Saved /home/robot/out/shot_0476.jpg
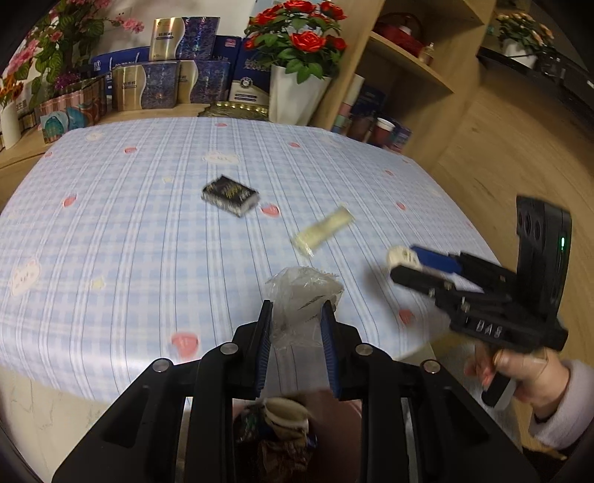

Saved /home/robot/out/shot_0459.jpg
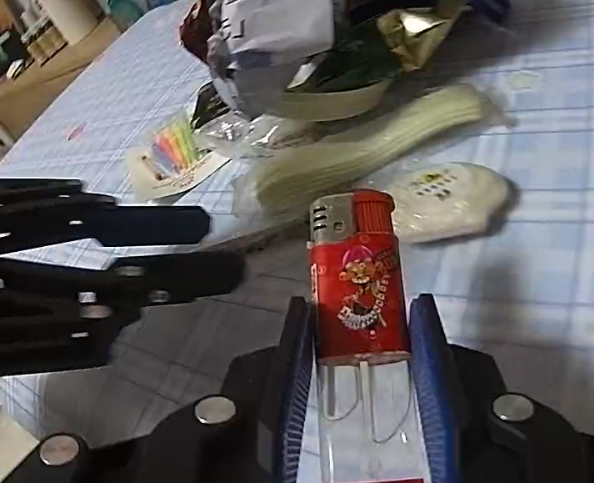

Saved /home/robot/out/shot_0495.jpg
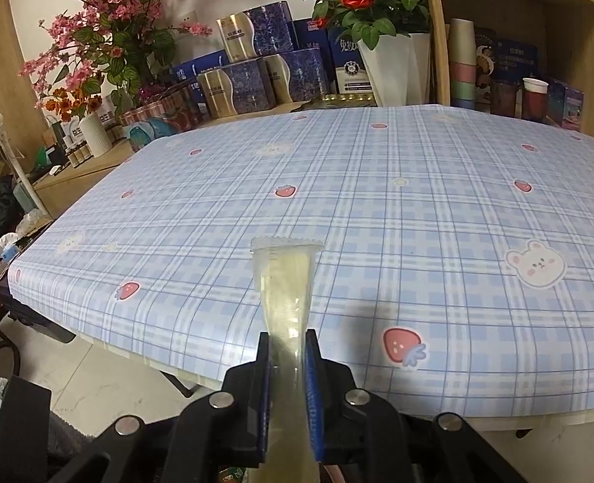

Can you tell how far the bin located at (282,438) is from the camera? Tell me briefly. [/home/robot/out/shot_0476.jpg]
About 31.5 centimetres from the camera.

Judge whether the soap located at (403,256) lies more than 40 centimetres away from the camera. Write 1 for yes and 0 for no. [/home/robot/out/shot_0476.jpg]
0

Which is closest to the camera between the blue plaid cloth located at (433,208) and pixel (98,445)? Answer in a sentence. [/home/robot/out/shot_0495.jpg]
The nearer one is pixel (98,445).

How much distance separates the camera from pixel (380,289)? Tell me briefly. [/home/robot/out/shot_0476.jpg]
Roughly 27.4 centimetres.

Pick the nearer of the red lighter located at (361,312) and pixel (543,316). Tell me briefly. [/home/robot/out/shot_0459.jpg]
the red lighter located at (361,312)

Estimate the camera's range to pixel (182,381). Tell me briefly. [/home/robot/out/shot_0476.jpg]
Maybe 6.5 centimetres.

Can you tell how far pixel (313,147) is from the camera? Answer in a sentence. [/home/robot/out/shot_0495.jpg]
Its depth is about 44.7 centimetres.

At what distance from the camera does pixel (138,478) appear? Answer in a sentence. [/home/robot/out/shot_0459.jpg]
It's about 7.0 centimetres away.

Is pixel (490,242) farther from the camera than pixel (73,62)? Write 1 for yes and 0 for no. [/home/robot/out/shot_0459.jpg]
0

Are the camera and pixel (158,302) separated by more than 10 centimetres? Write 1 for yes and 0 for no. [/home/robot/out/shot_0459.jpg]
1

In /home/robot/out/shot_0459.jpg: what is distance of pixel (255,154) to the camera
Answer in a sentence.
Pixel (255,154) sits about 28.9 centimetres away.

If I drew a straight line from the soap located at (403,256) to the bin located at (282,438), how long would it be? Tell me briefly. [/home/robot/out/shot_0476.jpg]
Somewhere around 39.1 centimetres.

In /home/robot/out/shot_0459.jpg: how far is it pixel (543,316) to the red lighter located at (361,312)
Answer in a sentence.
It comes to 6.9 centimetres.

